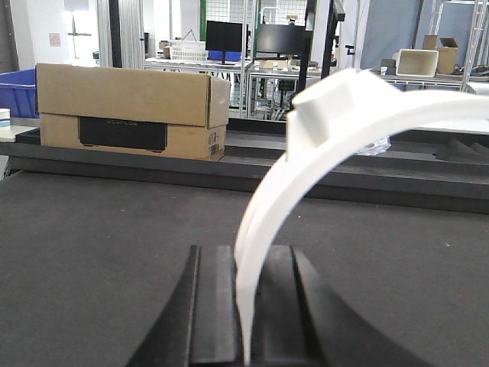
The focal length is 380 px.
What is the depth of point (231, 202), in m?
0.902
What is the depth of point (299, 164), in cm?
9.2
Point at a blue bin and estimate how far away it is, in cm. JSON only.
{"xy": [19, 102], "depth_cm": 160.2}
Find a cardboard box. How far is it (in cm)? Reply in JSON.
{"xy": [162, 114], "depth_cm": 95.4}
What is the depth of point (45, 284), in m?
0.601
